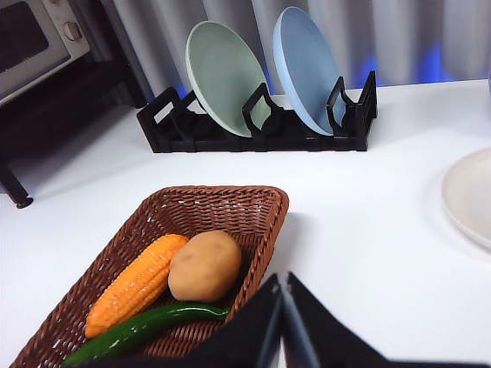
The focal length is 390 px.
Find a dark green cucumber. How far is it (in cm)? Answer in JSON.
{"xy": [141, 331], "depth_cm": 36.5}
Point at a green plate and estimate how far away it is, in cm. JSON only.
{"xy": [225, 73], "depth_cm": 67.0}
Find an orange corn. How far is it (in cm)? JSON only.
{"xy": [137, 282], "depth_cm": 39.7}
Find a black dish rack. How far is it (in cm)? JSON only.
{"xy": [293, 137], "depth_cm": 63.9}
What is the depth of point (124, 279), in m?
0.398
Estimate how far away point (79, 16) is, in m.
0.829
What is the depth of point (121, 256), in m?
0.443
